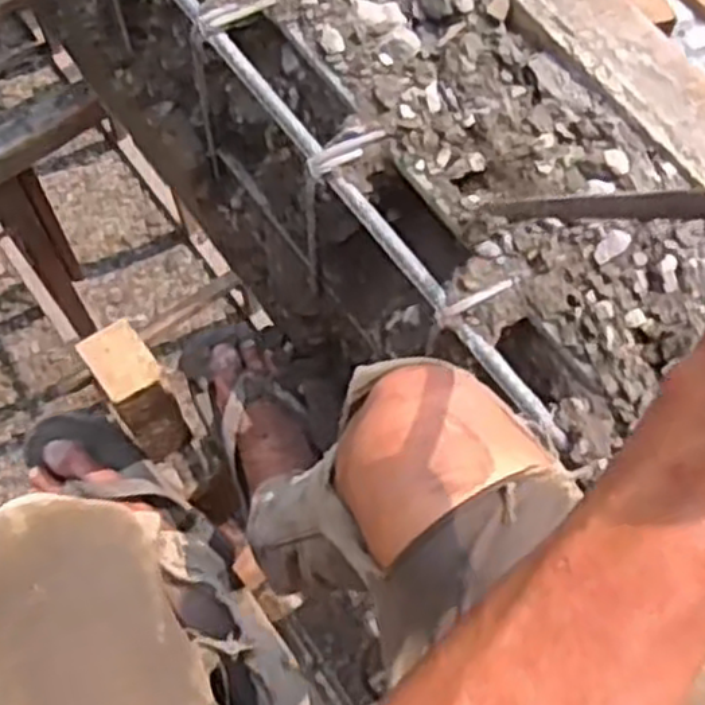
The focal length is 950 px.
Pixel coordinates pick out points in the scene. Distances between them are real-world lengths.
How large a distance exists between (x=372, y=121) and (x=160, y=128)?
338 mm

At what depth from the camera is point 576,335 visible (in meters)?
0.640

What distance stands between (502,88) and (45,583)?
0.455 m

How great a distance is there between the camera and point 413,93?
0.689 metres

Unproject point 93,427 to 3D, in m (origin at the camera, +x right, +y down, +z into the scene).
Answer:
(-0.251, 0.072, 0.911)

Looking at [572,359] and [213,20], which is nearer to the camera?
[572,359]

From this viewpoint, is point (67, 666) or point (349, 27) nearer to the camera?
point (67, 666)

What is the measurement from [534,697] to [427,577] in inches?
8.02

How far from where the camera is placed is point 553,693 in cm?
27.6

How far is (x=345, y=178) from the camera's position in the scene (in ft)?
2.250

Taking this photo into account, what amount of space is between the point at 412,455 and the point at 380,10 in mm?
381

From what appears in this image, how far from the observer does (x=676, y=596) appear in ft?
0.909

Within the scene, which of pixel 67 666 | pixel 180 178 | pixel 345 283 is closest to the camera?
pixel 67 666

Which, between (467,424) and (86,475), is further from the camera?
(86,475)

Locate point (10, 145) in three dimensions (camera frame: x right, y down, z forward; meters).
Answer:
(-0.406, -0.244, 1.086)

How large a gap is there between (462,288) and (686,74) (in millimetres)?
216

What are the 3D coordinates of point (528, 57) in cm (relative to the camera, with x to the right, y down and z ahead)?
(12.8, -21.5, 68.4)

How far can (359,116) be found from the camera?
692mm

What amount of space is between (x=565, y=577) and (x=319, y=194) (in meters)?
0.458

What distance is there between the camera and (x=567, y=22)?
2.217 ft

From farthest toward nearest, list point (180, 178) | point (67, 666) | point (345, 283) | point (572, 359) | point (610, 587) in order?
point (180, 178) > point (345, 283) > point (572, 359) > point (67, 666) > point (610, 587)

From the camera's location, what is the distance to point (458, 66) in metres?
0.692

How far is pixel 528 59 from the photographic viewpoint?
683 millimetres
